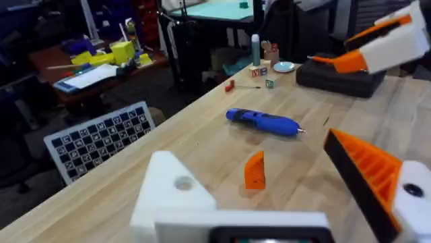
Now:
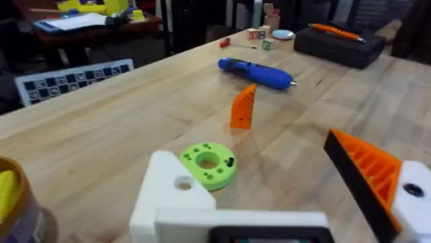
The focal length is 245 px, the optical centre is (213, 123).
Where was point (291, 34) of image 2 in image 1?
[293, 66]
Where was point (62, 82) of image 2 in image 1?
[85, 134]
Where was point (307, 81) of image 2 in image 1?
[314, 122]
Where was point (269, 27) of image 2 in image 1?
[269, 61]
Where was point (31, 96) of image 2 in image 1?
[59, 152]
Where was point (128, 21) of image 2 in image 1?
[136, 67]
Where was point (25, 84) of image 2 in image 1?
[53, 142]
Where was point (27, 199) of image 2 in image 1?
out of view
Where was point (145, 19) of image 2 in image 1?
[152, 61]
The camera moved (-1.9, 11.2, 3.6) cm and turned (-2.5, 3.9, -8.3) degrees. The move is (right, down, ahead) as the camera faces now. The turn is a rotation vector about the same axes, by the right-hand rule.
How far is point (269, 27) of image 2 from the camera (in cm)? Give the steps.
Same point in image 1: (269, 61)
Lens distortion: small
With the camera's turn undone = (269, 61) rotated by (2.5, -3.9, 8.3) degrees = (261, 58)
Parallax in y = 58 - 27 = 31 px
Pixels from centre = 58 - 123 = -65 px
Depth = (focal length × move down - pixels from centre × move ahead) / parallax = (245 × 11.2 - (-65) × 3.6) / 31 = (2744 - (-234)) / 31 = 2978 / 31 = 96.1 cm
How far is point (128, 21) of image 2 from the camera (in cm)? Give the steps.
Same point in image 1: (136, 67)
Lens distortion: small
With the camera's turn undone = (136, 67) rotated by (2.5, -3.9, 8.3) degrees = (126, 42)
Parallax in y = 42 - 21 = 21 px
Pixels from centre = 42 - 123 = -81 px
Depth = (focal length × move down - pixels from centre × move ahead) / parallax = (245 × 11.2 - (-81) × 3.6) / 21 = (2744 - (-291.6)) / 21 = 3035.6 / 21 = 144.6 cm
